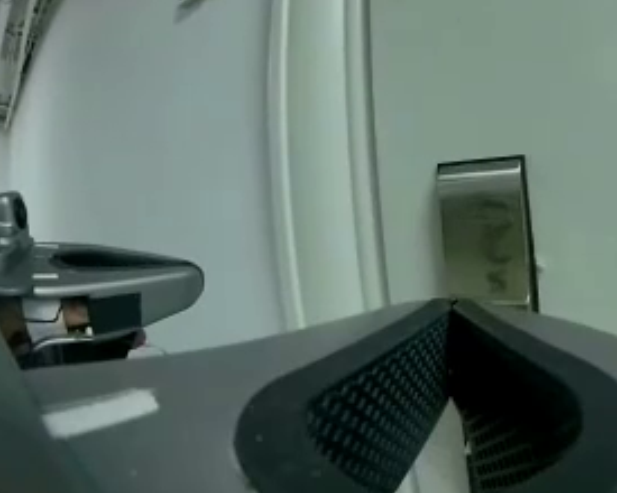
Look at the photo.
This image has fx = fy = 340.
measured depth of the lock plate seen at (485, 231):
21.6 centimetres
lens-to-point (342, 211) distance:
31.1 centimetres
point (194, 25) depth estimate:
47.3 centimetres
point (566, 382) vs point (409, 249) farther:
point (409, 249)
camera depth of point (326, 187):
31.3 centimetres
depth of point (218, 122):
43.9 centimetres
depth reading for point (431, 310):
10.4 centimetres
